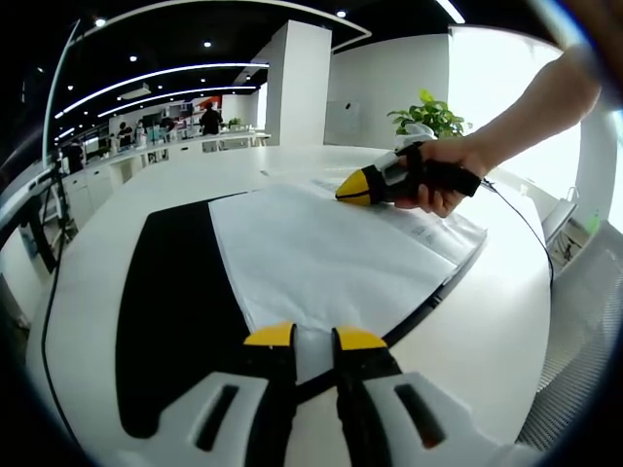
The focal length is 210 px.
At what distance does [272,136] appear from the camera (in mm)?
2745

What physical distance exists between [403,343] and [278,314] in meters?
0.09

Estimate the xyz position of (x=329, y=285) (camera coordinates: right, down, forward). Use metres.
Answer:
(0.012, 0.041, 0.158)

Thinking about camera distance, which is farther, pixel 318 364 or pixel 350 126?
pixel 350 126

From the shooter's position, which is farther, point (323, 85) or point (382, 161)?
point (323, 85)

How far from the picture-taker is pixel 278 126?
2.53 metres

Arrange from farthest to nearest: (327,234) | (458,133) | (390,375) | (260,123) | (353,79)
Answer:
(260,123) > (353,79) > (458,133) > (327,234) > (390,375)

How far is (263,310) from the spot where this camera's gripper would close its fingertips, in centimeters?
4.3

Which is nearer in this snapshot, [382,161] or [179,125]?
[382,161]

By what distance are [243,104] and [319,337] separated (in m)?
7.48

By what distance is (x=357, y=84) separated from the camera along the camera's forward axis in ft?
9.12

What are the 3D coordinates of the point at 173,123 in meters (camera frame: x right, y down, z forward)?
(-3.246, -2.560, 3.400)

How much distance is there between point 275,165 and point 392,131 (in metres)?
2.68

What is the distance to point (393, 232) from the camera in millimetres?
226

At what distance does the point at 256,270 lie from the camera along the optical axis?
16.9 cm

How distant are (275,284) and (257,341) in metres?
0.07

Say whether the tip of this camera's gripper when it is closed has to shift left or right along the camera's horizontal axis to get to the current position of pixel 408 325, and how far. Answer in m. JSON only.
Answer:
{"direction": "right", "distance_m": 0.065}

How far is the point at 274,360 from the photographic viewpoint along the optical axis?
0.243 feet

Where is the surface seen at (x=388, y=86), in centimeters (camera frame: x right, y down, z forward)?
(112.3, -221.5, 234.0)

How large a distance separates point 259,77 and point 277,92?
415.9 cm

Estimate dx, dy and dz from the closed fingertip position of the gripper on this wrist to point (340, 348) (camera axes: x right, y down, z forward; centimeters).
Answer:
(0.9, -0.4, -3.0)

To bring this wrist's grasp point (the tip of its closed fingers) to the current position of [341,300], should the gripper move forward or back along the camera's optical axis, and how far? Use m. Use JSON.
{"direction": "forward", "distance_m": 0.029}

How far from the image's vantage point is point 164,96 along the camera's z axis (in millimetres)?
4135

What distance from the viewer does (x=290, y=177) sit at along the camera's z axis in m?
0.44

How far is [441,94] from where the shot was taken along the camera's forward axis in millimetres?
1751

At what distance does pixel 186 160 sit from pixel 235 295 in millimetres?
809

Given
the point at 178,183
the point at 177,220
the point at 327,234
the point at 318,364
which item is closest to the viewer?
the point at 318,364
